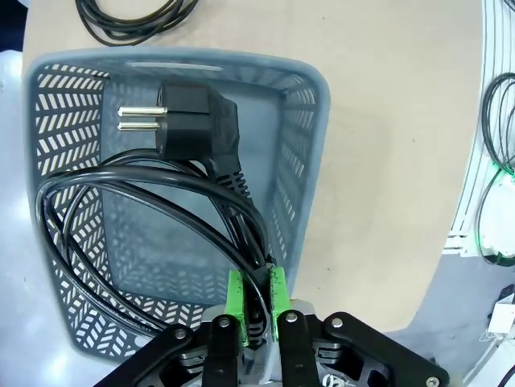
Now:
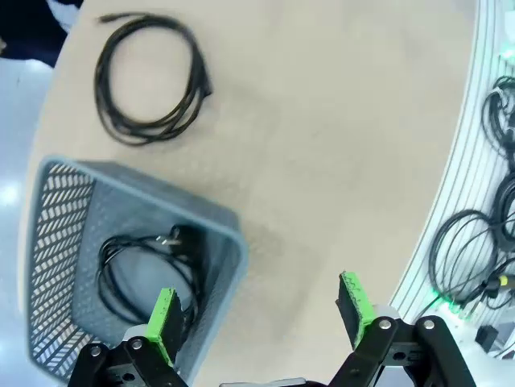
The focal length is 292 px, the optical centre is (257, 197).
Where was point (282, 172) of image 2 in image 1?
[321, 29]
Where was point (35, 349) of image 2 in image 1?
[78, 333]
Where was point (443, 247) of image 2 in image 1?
[493, 113]
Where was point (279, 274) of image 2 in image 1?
[347, 152]
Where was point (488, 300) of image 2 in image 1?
out of view
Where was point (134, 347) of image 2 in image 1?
on the gripper
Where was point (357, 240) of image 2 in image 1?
[422, 96]
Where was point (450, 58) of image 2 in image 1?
out of view
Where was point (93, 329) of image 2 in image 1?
[142, 288]
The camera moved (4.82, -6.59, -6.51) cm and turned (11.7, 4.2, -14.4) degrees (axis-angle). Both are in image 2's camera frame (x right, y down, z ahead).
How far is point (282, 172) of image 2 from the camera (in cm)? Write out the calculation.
In image 1: (321, 29)
Lens distortion: too large to triangulate
Depth ≈ 36.1 cm
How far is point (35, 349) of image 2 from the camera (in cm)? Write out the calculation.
In image 1: (78, 333)
Lens distortion: too large to triangulate
Depth ≈ 28.1 cm
